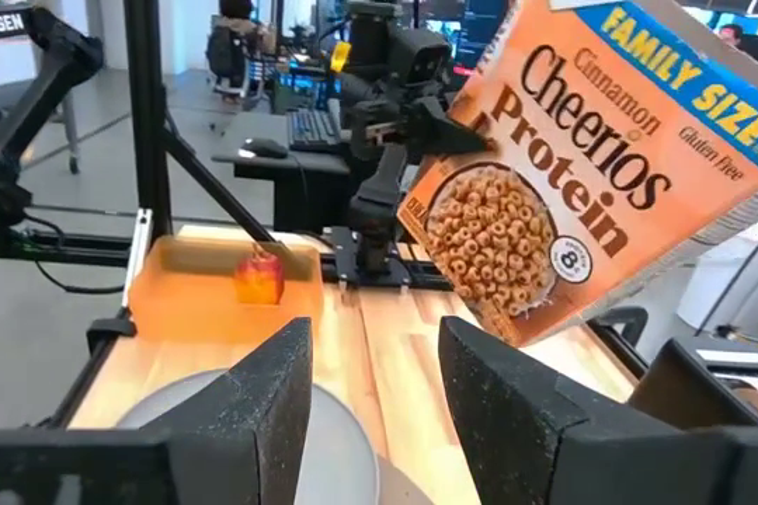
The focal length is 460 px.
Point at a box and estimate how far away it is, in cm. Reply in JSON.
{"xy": [580, 169], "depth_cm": 35.6}
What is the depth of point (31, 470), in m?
0.035
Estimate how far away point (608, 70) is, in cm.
32.3
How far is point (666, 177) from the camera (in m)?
0.305
